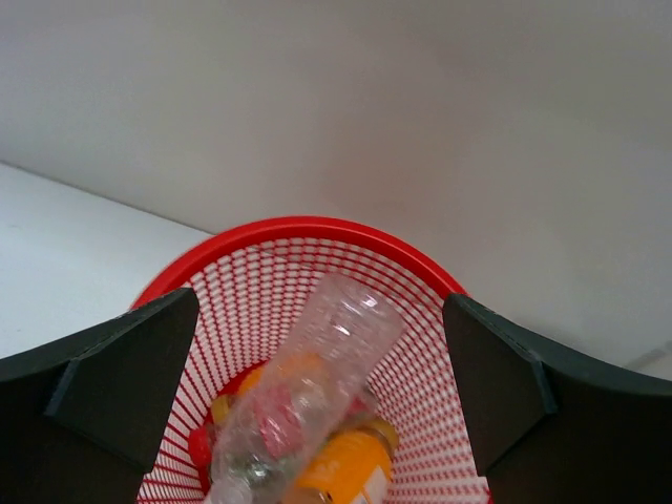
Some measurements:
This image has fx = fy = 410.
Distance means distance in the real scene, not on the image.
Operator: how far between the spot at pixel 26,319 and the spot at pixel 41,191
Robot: Looks like 7.6 inches.
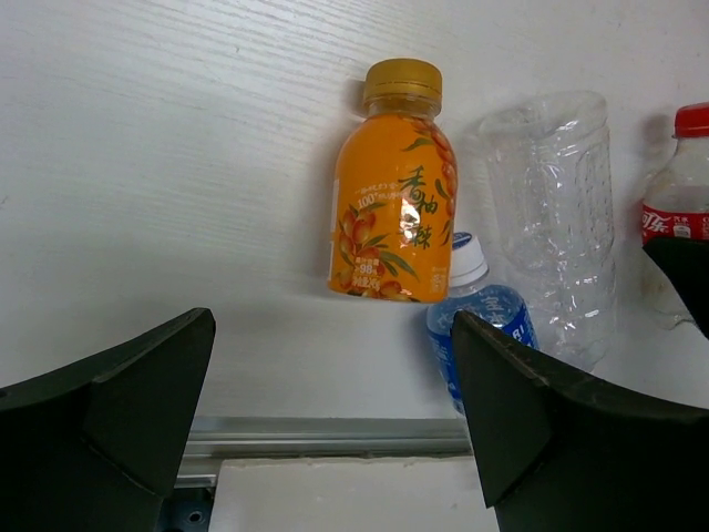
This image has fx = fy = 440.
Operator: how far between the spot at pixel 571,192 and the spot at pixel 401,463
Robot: Looks like 8.9 inches.
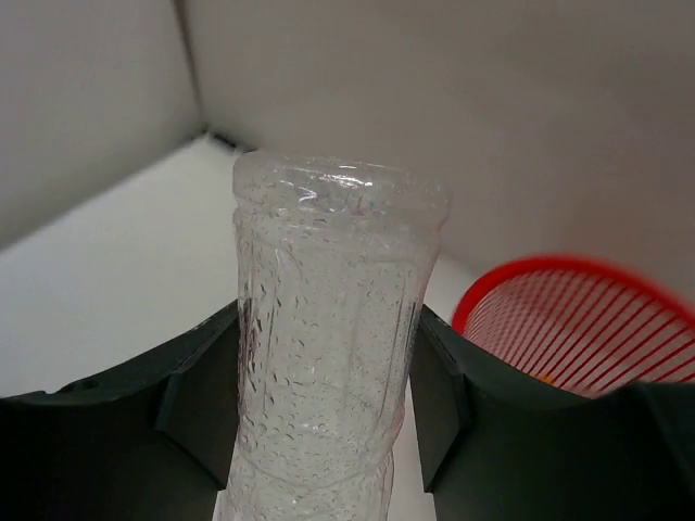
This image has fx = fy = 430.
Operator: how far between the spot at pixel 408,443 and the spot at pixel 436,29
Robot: Looks like 18.8 inches.
